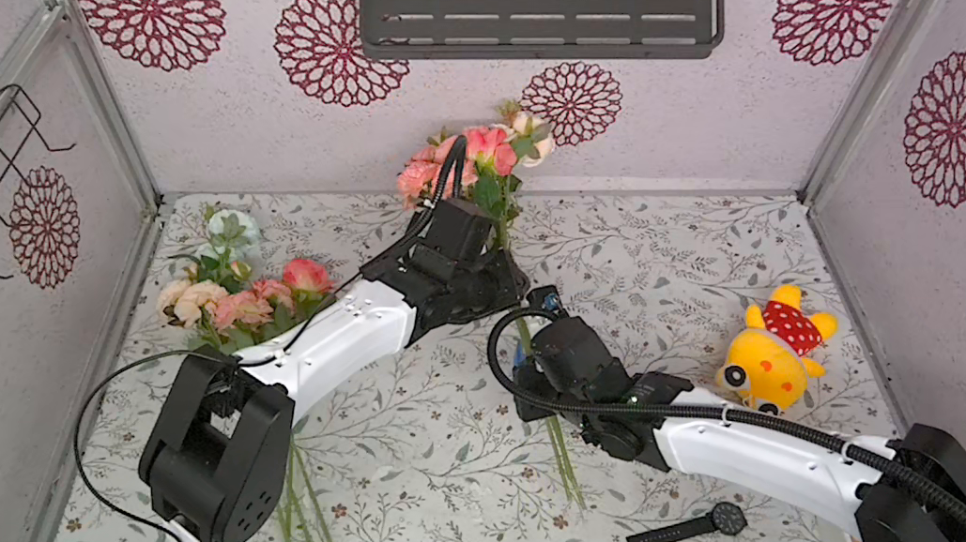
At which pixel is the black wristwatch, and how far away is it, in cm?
(728, 518), 87.3 cm
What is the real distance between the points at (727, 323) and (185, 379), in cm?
82.4
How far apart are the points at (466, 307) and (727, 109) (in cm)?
65.1
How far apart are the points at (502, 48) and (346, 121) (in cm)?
32.5
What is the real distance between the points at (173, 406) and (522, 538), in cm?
51.0
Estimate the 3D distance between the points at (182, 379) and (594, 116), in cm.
85.6
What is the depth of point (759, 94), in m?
1.131
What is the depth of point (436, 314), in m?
0.688
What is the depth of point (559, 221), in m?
1.205
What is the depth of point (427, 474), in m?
0.918
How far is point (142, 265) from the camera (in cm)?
117.4
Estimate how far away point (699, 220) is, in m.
1.208
